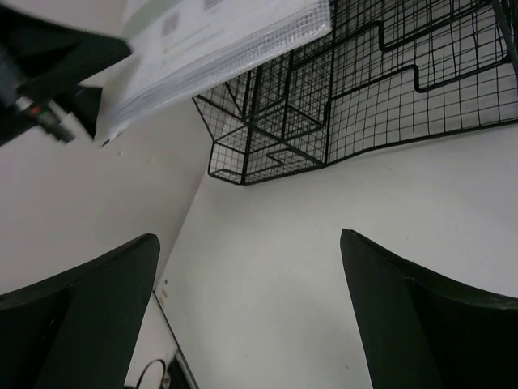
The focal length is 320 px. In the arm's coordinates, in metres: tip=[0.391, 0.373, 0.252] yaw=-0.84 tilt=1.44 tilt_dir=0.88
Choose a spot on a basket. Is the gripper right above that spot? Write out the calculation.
Basket: pixel (403, 72)
Spot straight below the gripper: (442, 298)
Gap right in the image ≈ 0.031 m, ignoring height (the point only appears left of the landing spot because of the viewpoint)
Gap up in the image ≈ 0.245 m
Image right, in the arm's axes = (cos(yaw), sin(yaw)) = (cos(-0.84), sin(-0.84)) = (0.667, -0.745)
Image up, in the arm's axes = (-sin(yaw), cos(yaw)) = (0.745, 0.667)
Move = gap right × image right + gap up × image up = 0.031 × (0.667, -0.745) + 0.245 × (0.745, 0.667) = (0.203, 0.140) m
Goal = tip + move = (0.391, 0.373) + (0.203, 0.140) = (0.594, 0.513) m
Distance to move = √(0.203² + 0.140²) = 0.247 m
Lined up (within 0.02 m)? 0.247 ≥ 0.02, so no
